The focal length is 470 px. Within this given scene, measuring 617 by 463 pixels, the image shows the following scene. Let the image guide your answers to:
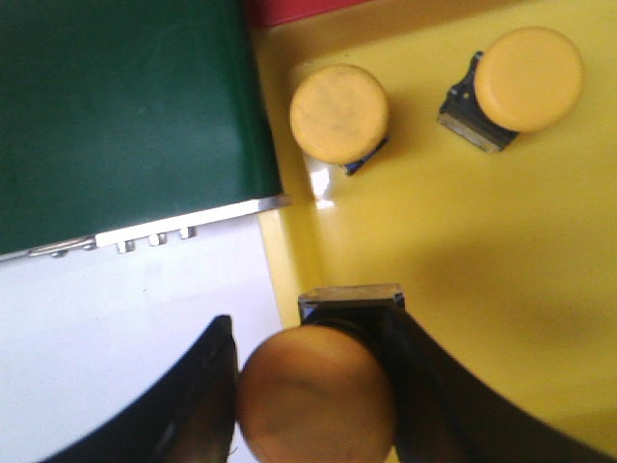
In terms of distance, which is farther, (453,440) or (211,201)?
(211,201)

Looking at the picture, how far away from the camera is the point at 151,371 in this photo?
27.5cm

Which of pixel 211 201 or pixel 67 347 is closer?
pixel 211 201

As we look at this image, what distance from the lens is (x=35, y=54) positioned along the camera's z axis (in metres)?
0.200

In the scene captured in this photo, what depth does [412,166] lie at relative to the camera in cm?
25.4

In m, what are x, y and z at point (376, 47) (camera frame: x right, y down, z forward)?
(0.038, -0.092, 0.253)

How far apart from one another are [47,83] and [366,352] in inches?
7.01

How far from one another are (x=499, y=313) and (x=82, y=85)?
8.95 inches

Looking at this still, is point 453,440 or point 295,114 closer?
point 453,440

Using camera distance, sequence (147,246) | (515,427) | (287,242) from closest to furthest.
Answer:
1. (515,427)
2. (287,242)
3. (147,246)

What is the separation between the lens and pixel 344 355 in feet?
0.317

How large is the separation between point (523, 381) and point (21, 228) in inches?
9.98

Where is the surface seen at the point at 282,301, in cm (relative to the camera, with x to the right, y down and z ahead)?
(-1.1, 4.0, 23.3)

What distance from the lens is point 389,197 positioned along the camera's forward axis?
256 millimetres

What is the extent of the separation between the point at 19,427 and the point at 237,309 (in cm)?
15.1

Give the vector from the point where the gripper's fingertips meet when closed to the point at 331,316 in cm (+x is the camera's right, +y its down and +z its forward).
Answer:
(0.4, -0.7, 0.8)

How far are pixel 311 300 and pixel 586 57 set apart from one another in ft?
0.687

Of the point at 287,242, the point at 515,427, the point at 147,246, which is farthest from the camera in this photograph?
the point at 147,246

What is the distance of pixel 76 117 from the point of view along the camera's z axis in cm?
19.9

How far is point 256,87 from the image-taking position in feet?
0.649

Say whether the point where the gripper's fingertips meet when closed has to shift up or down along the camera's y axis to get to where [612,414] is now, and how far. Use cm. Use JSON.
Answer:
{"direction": "down", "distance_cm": 6.8}

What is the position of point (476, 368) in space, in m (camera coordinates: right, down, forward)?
(0.091, 0.079, 0.254)

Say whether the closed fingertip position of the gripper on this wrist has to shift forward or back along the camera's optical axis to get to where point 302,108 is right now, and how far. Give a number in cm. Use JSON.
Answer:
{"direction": "forward", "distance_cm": 6.6}

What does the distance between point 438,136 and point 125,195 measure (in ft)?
0.520

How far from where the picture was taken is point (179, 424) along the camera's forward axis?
2.79 inches

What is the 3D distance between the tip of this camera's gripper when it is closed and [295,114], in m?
0.099

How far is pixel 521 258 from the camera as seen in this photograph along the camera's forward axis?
0.819ft
